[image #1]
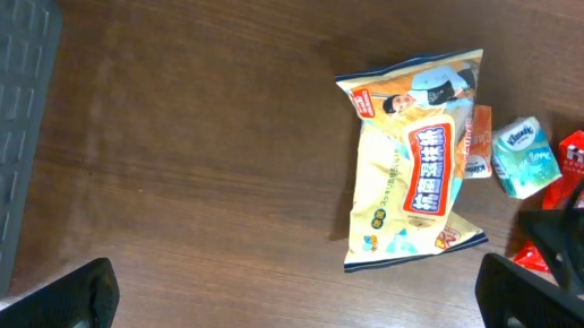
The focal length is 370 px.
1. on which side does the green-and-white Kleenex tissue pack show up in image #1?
right
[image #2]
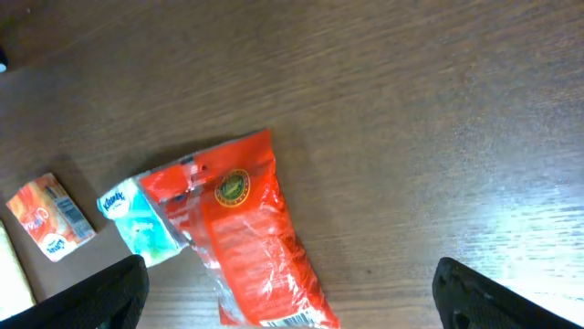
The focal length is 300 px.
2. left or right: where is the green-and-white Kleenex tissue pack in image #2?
left
